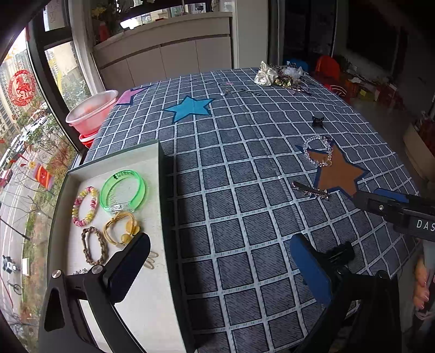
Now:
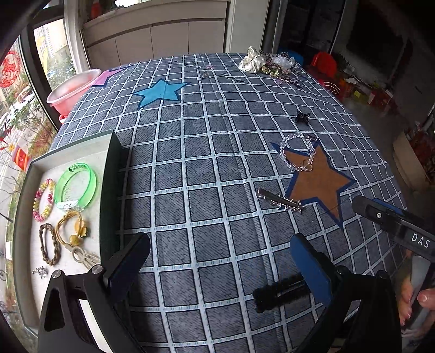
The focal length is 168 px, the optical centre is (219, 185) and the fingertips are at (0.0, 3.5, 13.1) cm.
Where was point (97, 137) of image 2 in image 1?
[141, 147]
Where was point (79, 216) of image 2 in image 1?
[132, 216]
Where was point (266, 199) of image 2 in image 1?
[299, 189]
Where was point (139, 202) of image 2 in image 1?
[192, 200]
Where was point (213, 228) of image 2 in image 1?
[260, 216]
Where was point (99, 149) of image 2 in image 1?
[144, 157]
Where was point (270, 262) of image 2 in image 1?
[309, 240]
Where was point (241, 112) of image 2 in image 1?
[266, 121]
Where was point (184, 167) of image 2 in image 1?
[228, 169]
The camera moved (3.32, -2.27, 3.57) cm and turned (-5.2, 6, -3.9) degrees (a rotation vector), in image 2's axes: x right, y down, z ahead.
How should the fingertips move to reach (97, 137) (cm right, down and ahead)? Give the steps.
In image 1: (141, 147)
Lens distortion: too large to triangulate
Depth ~ 19.0 cm
Right of the camera ~ -17.7 cm
Down from the camera ~ -7.0 cm
From the fingertips = (right, down, depth) - fingertips = (-17.7, -7.0, 19.0) - (0.0, 3.5, 13.1) = (-17.7, -10.5, 5.9) cm
Is that point where the fingertips would close? no
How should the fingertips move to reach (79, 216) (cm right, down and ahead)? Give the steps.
In image 1: (132, 216)
Lens distortion: too large to triangulate
Depth ~ 14.7 cm
Right of the camera ~ -16.8 cm
Down from the camera ~ 3.7 cm
From the fingertips = (right, down, depth) - fingertips = (-16.8, 3.7, 14.7) - (0.0, 3.5, 13.1) = (-16.8, 0.2, 1.6) cm
Is that point where the fingertips would close? no
